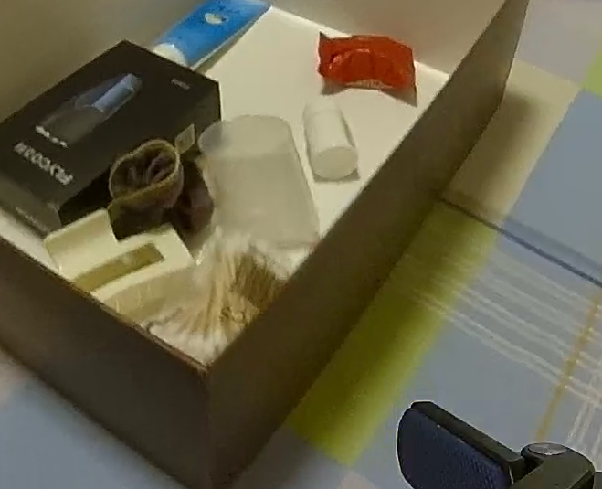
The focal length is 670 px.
Check if the surface at (293, 174) is closer to camera than the surface at (74, 275). Reply YES or NO. -> NO
Length of the straight line joining the surface at (225, 468) and the surface at (83, 477), in centimeters? -> 6.6 cm
Who is nearer to the camera, the surface at (585, 398) or the surface at (83, 477)? -> the surface at (83, 477)
how far away is the surface at (579, 108) from the surface at (293, 174)
(Unit: centimeters) -> 23.5 cm
Camera-to-surface at (579, 108) range, in centimeters? -> 46.2 cm
how far between the surface at (583, 139) and the surface at (74, 275)
(Unit: centimeters) -> 34.0 cm
